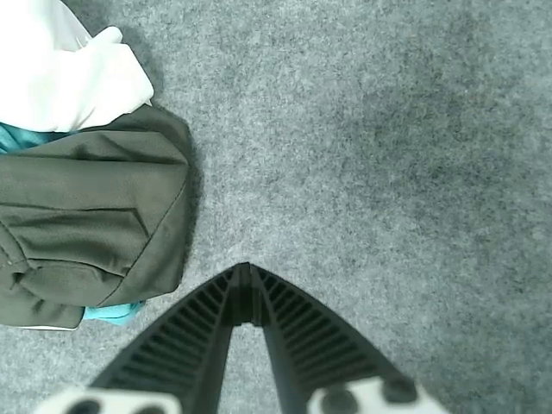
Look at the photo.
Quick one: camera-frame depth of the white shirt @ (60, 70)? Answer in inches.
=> 7.7 in
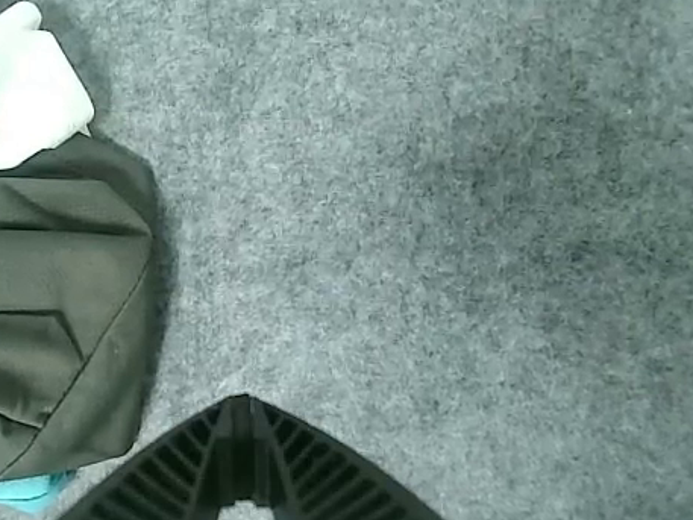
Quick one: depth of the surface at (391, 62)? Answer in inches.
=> 9.1 in
